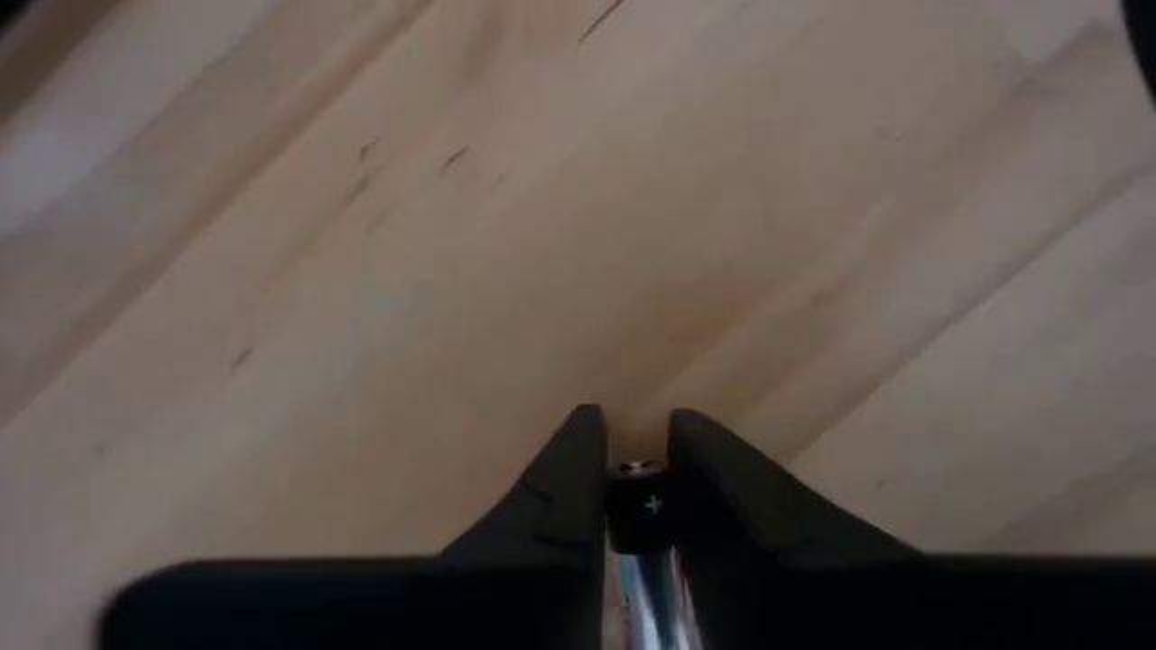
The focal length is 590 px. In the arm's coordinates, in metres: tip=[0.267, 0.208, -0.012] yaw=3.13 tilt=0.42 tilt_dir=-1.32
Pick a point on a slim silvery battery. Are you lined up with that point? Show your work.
Slim silvery battery: pixel (645, 544)
Where the gripper would land: (636, 432)
Offset right in the picture ~ 0.001 m
Offset up in the picture ~ -0.015 m
Picture right, in the arm's axes = (cos(yaw), sin(yaw)) = (cos(3.13), sin(3.13)) = (-1.000, 0.012)
Picture up, in the arm's axes = (-sin(yaw), cos(yaw)) = (-0.012, -1.000)
Move = offset right * picture right + offset up * picture up = 0.001 * (-1.000, 0.012) + (-0.015) * (-0.012, -1.000) = (-0.001, 0.015) m
Goal = tip + move = (0.267, 0.208) + (-0.001, 0.015) = (0.266, 0.223) m
Length of the move = sqrt((-0.001)**2 + 0.015**2) = 0.015 m
Lined up (within 0.02 m)? 0.015 < 0.02, so yes
